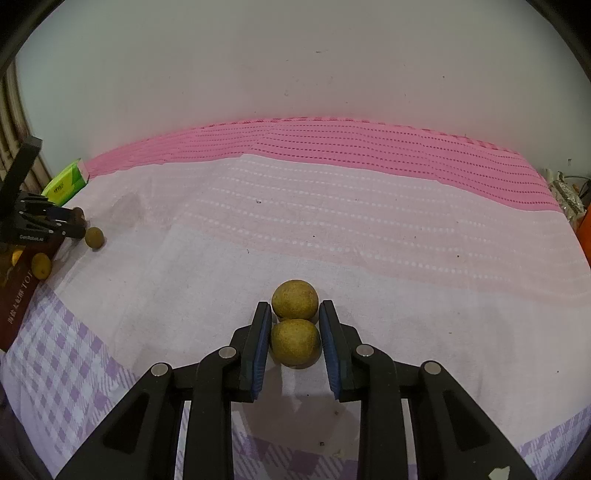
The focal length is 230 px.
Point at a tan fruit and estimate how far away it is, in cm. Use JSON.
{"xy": [294, 299], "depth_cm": 10.8}
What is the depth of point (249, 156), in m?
0.249
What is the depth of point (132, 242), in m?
0.181
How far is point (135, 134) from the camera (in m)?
0.421
